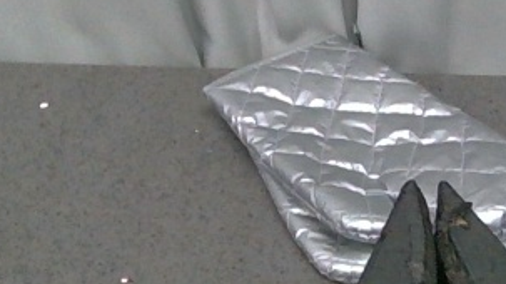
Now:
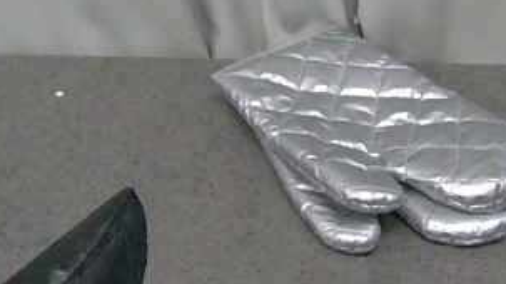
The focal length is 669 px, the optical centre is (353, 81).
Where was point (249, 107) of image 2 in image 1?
[242, 124]
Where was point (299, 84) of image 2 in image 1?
[295, 98]
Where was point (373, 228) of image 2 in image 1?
[371, 258]
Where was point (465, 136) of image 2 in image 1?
[469, 157]
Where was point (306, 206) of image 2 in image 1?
[301, 232]
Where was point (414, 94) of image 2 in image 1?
[416, 110]
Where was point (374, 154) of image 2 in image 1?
[374, 176]
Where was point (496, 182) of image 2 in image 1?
[503, 210]
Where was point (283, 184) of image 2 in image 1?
[276, 207]
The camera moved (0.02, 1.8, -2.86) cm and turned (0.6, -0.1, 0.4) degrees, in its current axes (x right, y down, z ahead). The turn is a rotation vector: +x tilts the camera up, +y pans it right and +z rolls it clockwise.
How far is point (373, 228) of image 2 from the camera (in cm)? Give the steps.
Same point in image 1: (371, 258)
Lens distortion: small
Corrected for the turn = (371, 258) rotated by (-0.6, 0.1, -0.4) degrees = (373, 265)
Parallax in y = 265 - 228 = 37 px
Pixels from centre = 265 - 81 = 184 px
Depth = (focal length * move down - pixels from centre * move ahead) / parallax = (669 * 1.8 - 184 * (-2.86)) / 37 = (1204.2 - (-526.24)) / 37 = 1730.44 / 37 = 46.8 cm
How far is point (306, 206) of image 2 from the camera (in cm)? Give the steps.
Same point in image 1: (301, 232)
Lens distortion: small
Corrected for the turn = (301, 232) rotated by (-0.6, 0.1, -0.4) degrees = (303, 240)
Parallax in y = 240 - 206 = 34 px
Pixels from centre = 240 - 81 = 159 px
Depth = (focal length * move down - pixels from centre * move ahead) / parallax = (669 * 1.8 - 159 * (-2.86)) / 34 = (1204.2 - (-454.74)) / 34 = 1658.94 / 34 = 48.8 cm
